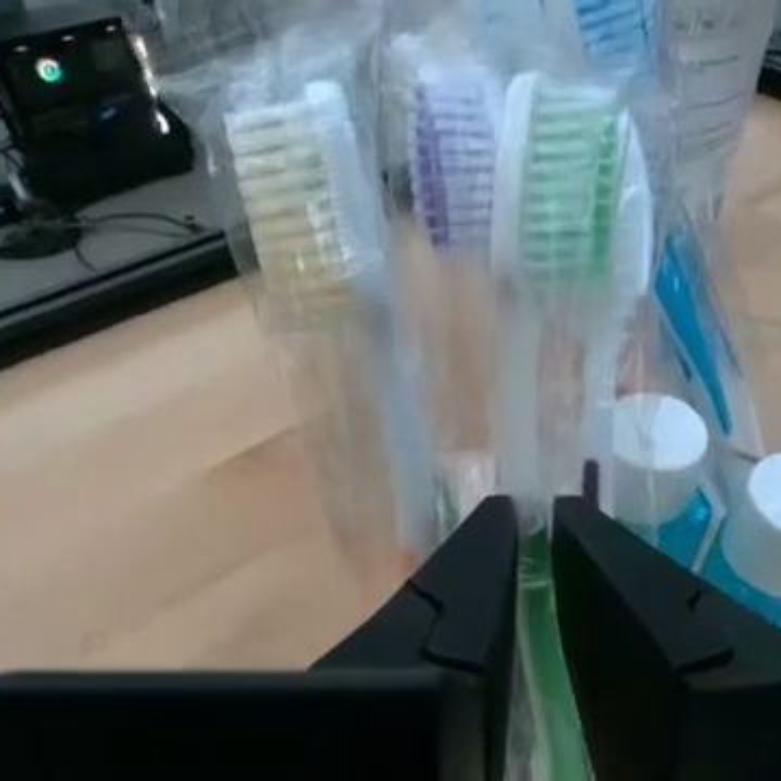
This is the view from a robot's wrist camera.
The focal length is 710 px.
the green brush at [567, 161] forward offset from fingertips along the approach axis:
0.7 cm
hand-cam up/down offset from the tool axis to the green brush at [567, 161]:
up by 5.3 cm
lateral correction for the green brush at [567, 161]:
right by 0.4 cm
